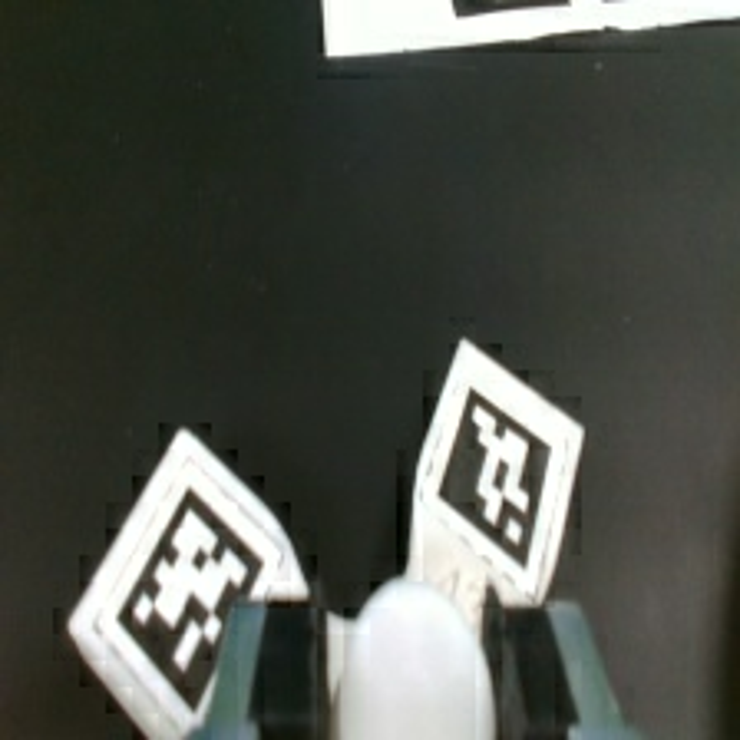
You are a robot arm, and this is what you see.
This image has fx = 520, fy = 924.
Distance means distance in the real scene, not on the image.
| dist pixel (259, 262) to pixel (199, 497) | 6 cm |
| depth to pixel (447, 315) | 15 cm |
| pixel (596, 457) → pixel (659, 44) length | 12 cm |
| Euclidean pixel (477, 460)–pixel (398, 490) | 2 cm |
| more distant: pixel (596, 457) or pixel (259, 262) | pixel (259, 262) |
| camera range to pixel (398, 490) | 13 cm |
| camera-to-pixel (659, 44) distance | 20 cm |
